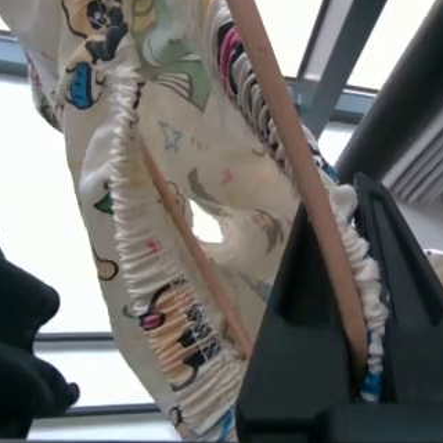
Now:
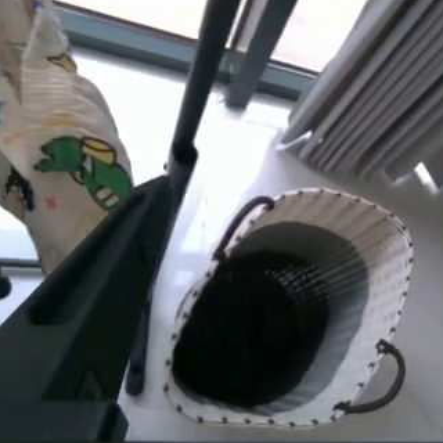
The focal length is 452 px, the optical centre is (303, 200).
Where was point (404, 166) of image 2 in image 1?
out of view
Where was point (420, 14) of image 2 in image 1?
out of view
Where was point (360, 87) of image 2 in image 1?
out of view
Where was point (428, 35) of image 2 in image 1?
out of view
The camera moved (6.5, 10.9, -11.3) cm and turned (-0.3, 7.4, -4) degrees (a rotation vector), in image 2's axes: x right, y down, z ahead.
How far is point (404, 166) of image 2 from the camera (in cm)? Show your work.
Match in image 1: out of view, so can't triangulate
Depth ≈ 139.1 cm
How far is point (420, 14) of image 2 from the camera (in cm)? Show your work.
Match in image 1: out of view, so can't triangulate
Depth ≈ 93.4 cm
